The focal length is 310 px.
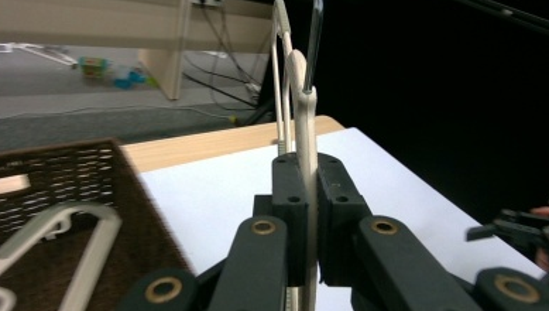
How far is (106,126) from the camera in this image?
1525 mm

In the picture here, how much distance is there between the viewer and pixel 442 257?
20.40 inches

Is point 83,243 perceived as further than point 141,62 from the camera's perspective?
No

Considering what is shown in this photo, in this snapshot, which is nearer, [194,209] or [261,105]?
[194,209]

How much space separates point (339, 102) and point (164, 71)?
1.090m

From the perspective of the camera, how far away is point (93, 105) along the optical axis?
5.331 feet

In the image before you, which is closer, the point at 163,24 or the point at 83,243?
the point at 83,243

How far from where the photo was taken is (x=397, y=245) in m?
0.065

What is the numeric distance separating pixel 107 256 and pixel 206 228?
12.5 cm

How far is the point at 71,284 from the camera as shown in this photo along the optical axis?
0.320 metres

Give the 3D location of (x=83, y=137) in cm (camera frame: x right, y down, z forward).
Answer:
(-88.0, -8.2, 142.1)

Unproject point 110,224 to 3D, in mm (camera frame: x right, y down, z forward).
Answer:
(-201, 84, 377)

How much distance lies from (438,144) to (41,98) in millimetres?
1843

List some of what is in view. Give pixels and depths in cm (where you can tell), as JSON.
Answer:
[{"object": "hanger", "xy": [305, 163]}, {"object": "basket", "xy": [57, 175], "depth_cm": 33.0}]

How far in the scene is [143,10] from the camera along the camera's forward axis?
4.851 feet

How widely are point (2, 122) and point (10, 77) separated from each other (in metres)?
0.424

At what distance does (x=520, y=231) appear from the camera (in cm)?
39.9

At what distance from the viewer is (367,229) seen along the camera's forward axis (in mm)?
71
